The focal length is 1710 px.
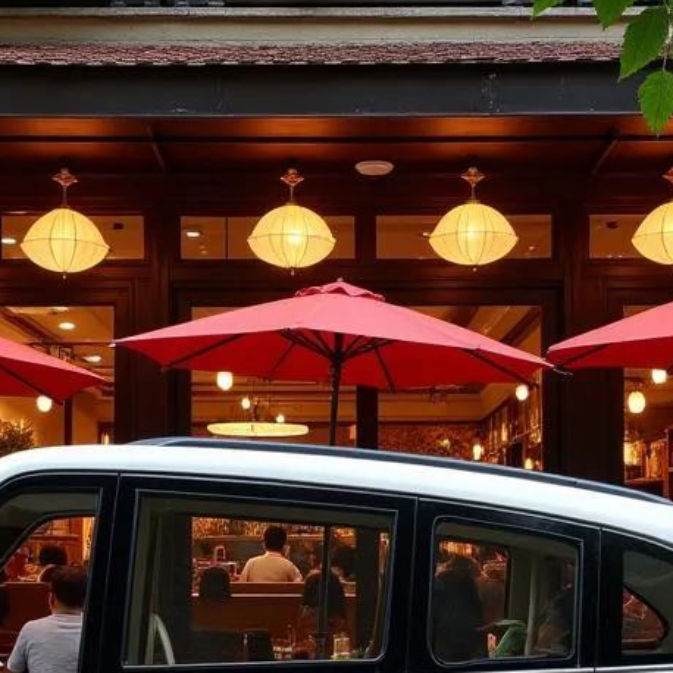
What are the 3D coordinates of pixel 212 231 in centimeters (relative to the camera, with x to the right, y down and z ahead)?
(-90, -75, 1255)

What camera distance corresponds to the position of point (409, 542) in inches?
262

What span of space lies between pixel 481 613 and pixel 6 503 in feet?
6.33

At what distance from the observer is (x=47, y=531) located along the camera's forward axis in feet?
22.5

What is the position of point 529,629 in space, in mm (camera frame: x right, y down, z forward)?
(755, 1142, 6621)

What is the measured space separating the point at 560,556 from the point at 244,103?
16.9 feet

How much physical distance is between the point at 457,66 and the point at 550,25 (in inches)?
66.7

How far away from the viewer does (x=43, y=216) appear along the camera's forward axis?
39.7 ft

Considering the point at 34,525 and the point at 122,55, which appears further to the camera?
the point at 122,55

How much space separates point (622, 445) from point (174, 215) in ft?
11.9

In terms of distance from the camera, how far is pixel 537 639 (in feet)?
21.7

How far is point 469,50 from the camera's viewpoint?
11.4 meters

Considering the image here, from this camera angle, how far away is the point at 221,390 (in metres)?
12.5

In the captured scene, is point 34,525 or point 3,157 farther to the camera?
point 3,157

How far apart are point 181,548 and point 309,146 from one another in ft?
18.3

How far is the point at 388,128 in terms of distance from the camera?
11416mm

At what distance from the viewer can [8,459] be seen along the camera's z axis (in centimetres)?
688

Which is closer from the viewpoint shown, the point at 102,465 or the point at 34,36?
the point at 102,465

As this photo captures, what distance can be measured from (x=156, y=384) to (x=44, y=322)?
910 millimetres

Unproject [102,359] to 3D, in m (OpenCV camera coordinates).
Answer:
(-1.69, 0.17, 12.40)

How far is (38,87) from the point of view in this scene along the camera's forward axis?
11.0 metres
